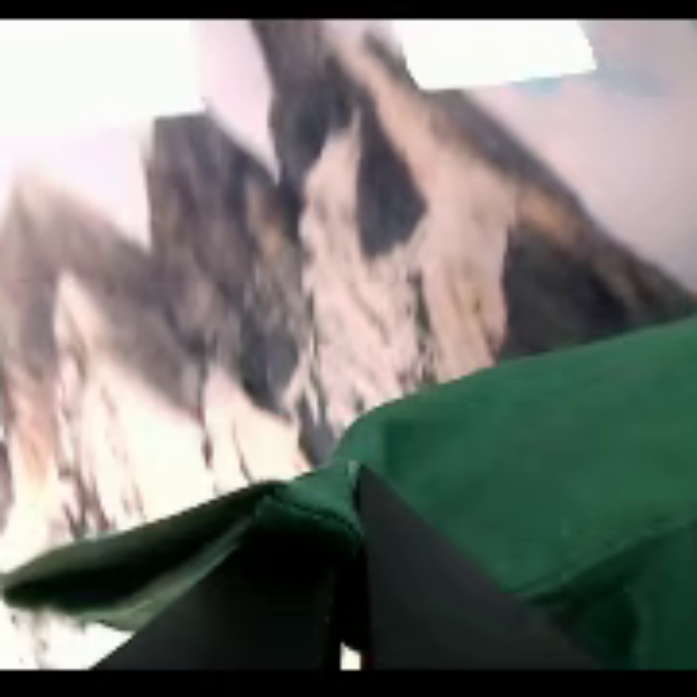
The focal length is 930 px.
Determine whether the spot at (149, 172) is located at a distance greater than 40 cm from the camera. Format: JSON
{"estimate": true}

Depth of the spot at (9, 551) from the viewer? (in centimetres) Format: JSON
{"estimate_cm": 63}

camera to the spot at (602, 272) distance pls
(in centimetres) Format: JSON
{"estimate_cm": 99}

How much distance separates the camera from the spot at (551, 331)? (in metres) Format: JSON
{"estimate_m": 0.91}

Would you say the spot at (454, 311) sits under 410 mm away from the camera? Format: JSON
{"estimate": false}

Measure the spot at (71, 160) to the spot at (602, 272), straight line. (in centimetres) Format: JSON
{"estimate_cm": 55}

